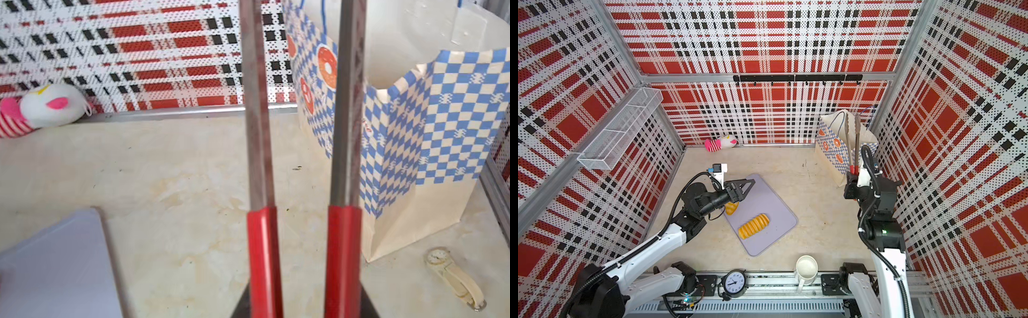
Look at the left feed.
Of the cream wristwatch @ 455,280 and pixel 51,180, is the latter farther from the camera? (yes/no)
yes

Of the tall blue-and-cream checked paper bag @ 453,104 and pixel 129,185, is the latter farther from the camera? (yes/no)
yes

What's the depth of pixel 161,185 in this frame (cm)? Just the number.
59.5

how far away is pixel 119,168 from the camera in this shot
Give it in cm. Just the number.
64.8

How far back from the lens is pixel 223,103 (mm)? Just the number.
745

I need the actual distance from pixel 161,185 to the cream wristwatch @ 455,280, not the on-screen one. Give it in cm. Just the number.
48.2

